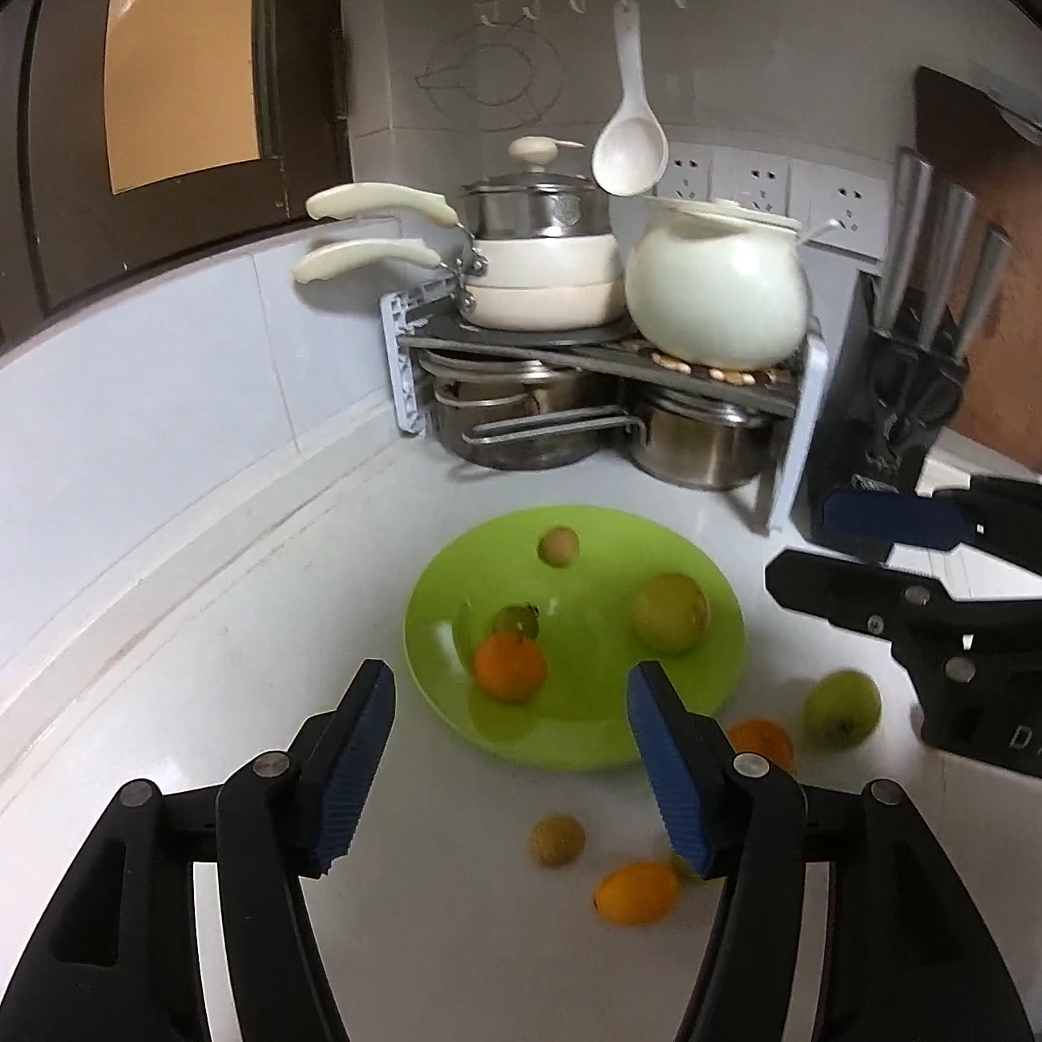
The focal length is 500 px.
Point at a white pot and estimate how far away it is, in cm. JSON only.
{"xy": [718, 291], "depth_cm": 28.7}
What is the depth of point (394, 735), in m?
0.268
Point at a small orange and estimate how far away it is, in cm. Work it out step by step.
Location: (509, 667)
Endpoints: (493, 634), (526, 700)
Size in the image = √((526 − 493)² + (700 − 634)²) = 74 px
Real size ≈ 4.1 cm
Distance = focal length × real size / size in the image = 500 × 4.1 / 74 = 27.7 cm
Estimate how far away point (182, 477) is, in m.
0.340
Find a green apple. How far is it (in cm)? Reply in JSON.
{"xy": [843, 707], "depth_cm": 21.5}
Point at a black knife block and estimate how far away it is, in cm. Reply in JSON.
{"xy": [843, 454], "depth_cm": 32.7}
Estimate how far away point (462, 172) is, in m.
0.430
